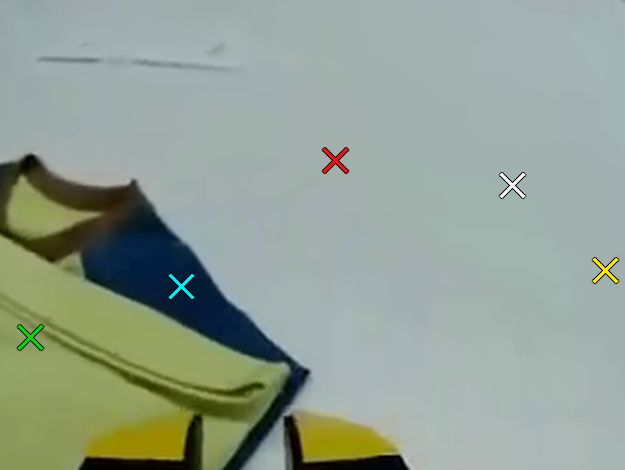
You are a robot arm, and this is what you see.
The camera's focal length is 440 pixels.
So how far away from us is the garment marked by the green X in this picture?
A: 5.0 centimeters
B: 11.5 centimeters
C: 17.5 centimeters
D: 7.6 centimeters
C: 17.5 centimeters
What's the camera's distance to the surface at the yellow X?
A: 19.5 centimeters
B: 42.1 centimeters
A: 19.5 centimeters
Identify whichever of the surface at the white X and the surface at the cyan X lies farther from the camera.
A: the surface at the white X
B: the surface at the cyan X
A: the surface at the white X
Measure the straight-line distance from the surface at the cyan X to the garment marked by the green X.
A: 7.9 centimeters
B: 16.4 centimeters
A: 7.9 centimeters
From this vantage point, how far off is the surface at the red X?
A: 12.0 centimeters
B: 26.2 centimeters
B: 26.2 centimeters
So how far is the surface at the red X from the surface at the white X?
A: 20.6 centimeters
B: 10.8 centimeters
B: 10.8 centimeters
